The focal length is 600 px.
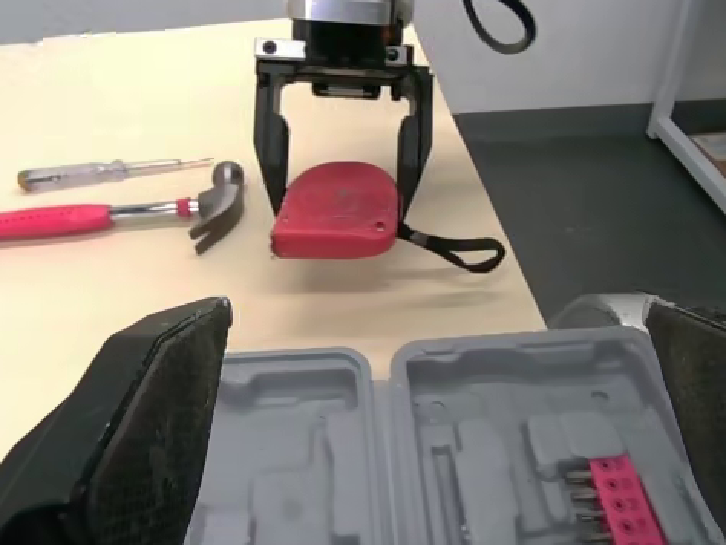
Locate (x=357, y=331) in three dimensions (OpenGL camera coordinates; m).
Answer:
(-0.002, -0.029, -0.294)

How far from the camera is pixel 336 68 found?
27.2 centimetres

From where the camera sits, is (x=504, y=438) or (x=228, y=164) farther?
(x=228, y=164)

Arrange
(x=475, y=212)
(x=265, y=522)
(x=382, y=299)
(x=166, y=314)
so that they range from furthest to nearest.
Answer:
1. (x=475, y=212)
2. (x=382, y=299)
3. (x=265, y=522)
4. (x=166, y=314)

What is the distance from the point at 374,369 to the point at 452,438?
0.05 meters

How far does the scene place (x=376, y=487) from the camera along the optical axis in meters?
0.22

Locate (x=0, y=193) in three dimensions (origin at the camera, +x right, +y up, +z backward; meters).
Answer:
(-0.242, 0.053, -0.409)

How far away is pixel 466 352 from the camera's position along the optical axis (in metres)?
0.26

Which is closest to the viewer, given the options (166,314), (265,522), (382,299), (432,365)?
(166,314)

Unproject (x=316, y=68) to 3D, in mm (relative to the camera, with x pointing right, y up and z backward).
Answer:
(-21, 93, -273)

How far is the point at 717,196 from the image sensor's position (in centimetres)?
131.6

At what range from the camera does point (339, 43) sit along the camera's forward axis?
0.868 feet

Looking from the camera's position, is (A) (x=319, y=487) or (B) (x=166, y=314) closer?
(B) (x=166, y=314)

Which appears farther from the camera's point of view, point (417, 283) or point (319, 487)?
point (417, 283)

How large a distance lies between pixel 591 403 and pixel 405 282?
4.45 inches

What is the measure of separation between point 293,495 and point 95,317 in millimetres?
152

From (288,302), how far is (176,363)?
0.772 ft

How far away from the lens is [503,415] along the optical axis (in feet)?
0.80

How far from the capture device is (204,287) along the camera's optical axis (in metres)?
0.33

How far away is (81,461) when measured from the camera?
0.195 ft

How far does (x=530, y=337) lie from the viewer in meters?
0.26

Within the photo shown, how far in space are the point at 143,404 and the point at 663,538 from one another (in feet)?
0.65

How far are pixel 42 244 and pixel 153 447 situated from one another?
338 millimetres
